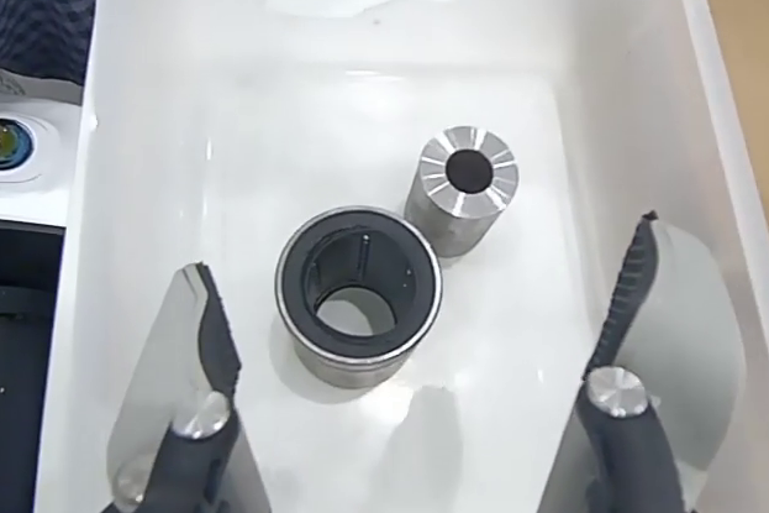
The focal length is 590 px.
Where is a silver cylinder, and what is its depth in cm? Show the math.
Position in the image: (465, 181)
Edges: (420, 156), (495, 218)
Apparent span = √((495 − 420)² + (218 − 156)²) = 97 px
Real span ≈ 3.6 cm
Depth = focal length × real span / apparent span = 590 × 3.6 / 97 = 21.9 cm
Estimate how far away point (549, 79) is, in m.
0.291
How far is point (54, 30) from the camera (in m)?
0.581
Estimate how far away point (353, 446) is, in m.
0.234
